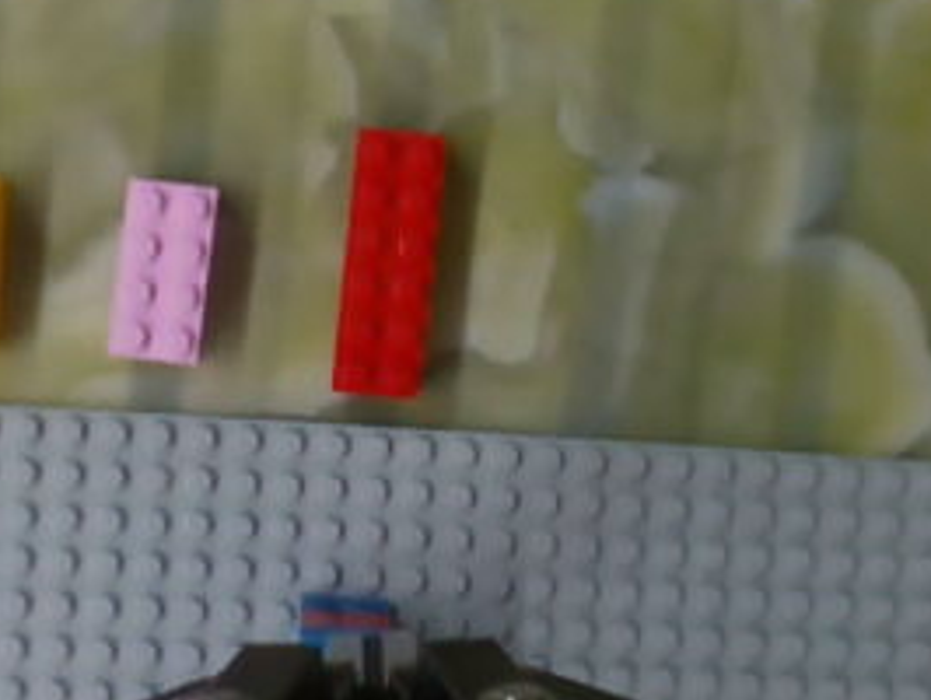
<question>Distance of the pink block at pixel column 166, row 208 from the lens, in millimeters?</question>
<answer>about 275 mm</answer>
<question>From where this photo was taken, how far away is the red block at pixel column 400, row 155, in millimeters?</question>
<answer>about 276 mm</answer>
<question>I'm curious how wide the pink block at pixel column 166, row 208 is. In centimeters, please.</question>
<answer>about 1.5 cm</answer>
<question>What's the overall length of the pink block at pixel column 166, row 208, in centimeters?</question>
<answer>about 3.1 cm</answer>
